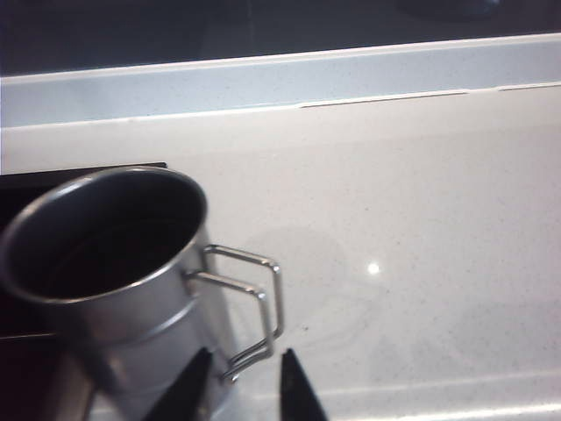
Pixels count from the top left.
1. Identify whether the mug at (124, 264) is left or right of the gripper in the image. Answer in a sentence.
With the gripper as reference, the mug at (124, 264) sits to the left.
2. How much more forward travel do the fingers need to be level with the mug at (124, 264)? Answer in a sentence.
The mug at (124, 264) lies ahead of the gripper tips, along the gripper axis, by 8.9 centimeters.
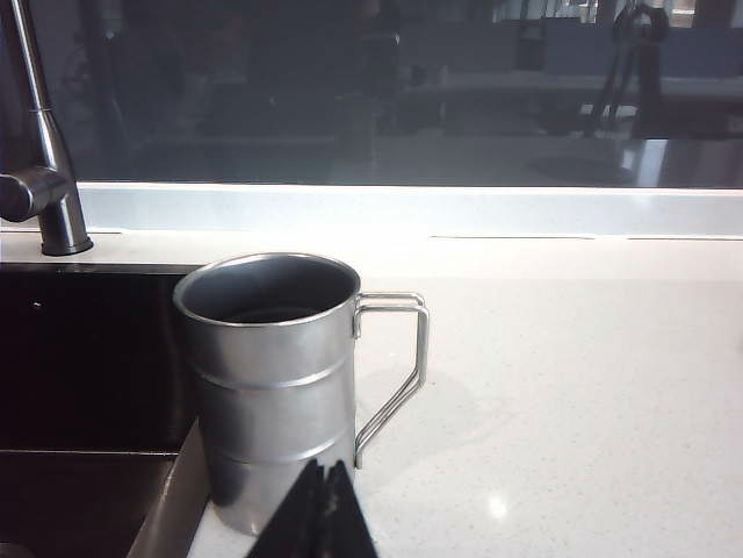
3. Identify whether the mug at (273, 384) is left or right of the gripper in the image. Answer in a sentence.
With the gripper as reference, the mug at (273, 384) sits to the left.
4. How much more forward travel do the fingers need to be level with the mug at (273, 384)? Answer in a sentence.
The mug at (273, 384) lies ahead of the gripper tips, along the gripper axis, by 8.5 centimeters.
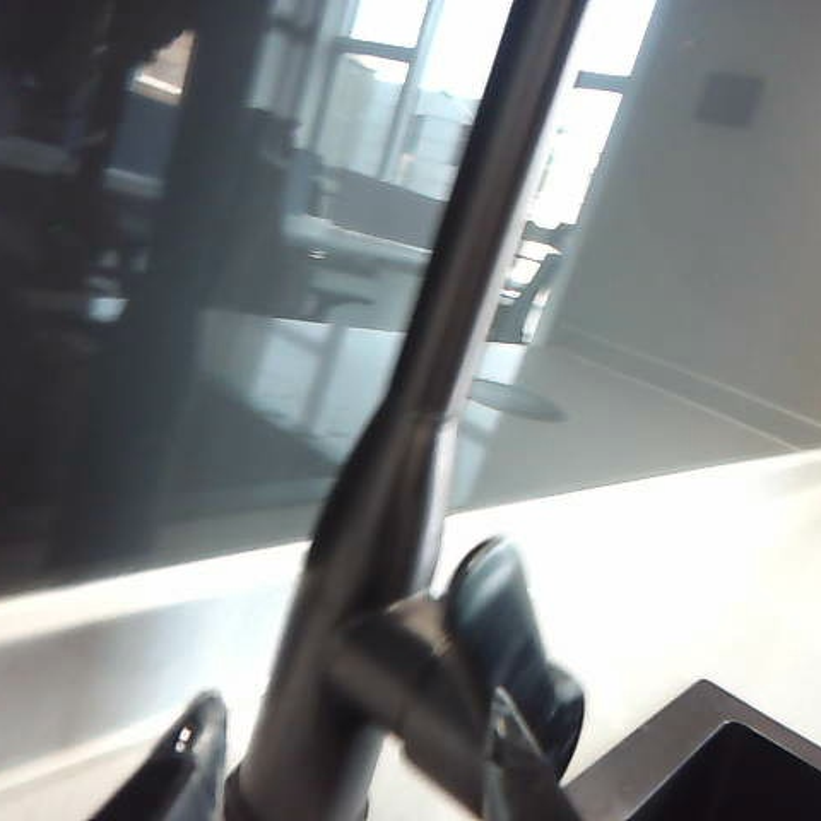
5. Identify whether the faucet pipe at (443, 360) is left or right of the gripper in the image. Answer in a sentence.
With the gripper as reference, the faucet pipe at (443, 360) sits to the right.
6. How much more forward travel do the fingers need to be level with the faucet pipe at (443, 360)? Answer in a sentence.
The faucet pipe at (443, 360) lies ahead of the gripper tips, along the gripper axis, by 13.8 centimeters.
